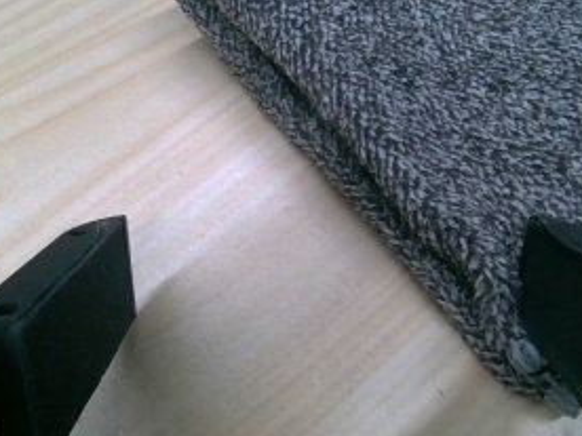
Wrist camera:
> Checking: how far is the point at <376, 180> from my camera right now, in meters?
0.097
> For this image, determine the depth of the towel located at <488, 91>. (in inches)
4.2
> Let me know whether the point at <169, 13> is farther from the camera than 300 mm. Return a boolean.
False
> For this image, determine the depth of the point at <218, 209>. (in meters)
0.114
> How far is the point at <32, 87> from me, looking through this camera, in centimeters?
13.2
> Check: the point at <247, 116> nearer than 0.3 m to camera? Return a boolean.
True
